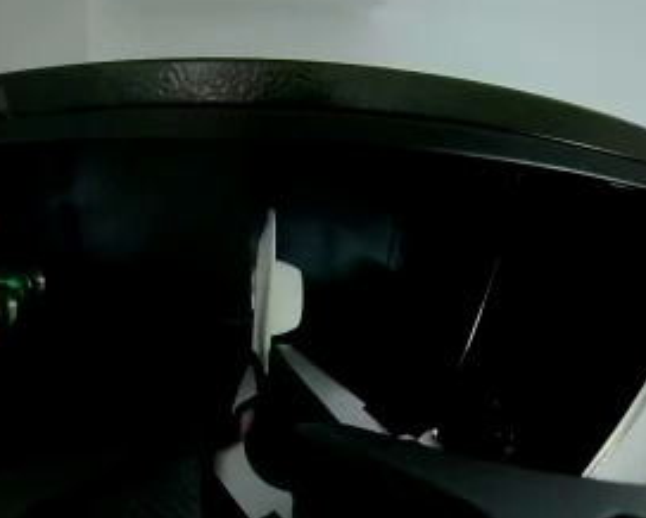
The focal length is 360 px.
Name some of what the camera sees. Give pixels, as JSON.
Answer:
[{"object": "plate", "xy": [264, 295]}]

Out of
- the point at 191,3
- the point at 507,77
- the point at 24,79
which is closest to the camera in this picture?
the point at 24,79

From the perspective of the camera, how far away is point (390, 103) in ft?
0.479

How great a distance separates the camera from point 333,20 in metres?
0.503

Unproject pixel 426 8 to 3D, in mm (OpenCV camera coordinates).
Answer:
(182, -404, 518)

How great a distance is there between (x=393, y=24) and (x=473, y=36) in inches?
5.78

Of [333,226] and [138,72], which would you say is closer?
[138,72]

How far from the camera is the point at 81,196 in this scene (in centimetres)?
41.6

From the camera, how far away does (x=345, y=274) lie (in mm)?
516

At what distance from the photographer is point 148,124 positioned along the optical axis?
0.436ft

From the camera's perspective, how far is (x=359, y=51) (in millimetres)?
530

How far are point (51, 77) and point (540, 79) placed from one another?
754mm

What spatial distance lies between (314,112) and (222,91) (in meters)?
0.039

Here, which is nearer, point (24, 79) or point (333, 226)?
point (24, 79)

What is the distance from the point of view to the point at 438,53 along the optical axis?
0.551 m

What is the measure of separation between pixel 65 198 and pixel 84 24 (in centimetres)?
29.1

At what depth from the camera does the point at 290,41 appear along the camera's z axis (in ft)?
1.658

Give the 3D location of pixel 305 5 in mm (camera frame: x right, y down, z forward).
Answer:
(-14, -390, 486)
